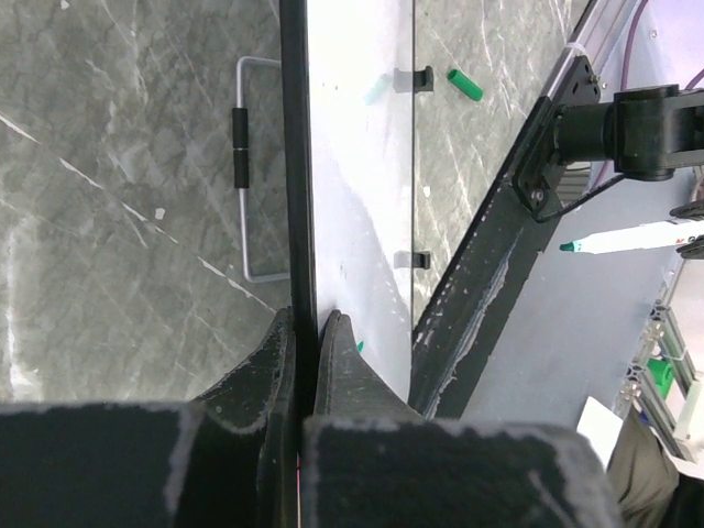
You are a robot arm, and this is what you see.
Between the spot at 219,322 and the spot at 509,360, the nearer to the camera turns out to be the spot at 219,322.
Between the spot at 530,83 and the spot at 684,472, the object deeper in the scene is the spot at 684,472.
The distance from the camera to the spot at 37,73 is 24 cm.
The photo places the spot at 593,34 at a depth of 60 cm.
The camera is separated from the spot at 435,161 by 45 cm.
